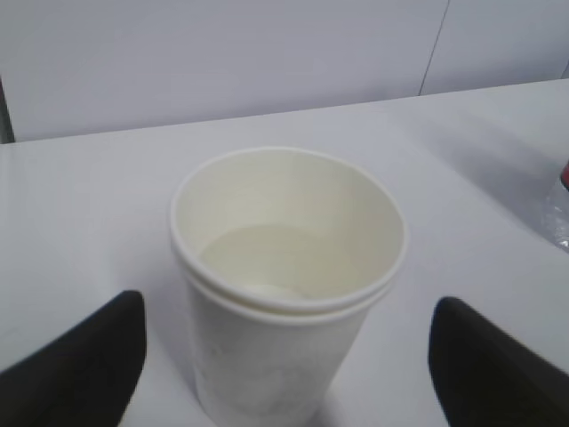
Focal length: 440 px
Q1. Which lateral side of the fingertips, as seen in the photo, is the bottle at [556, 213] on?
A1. Right.

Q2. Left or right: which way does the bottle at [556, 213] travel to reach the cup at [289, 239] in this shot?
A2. Left.

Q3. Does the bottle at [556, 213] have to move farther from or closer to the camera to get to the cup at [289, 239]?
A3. Closer.

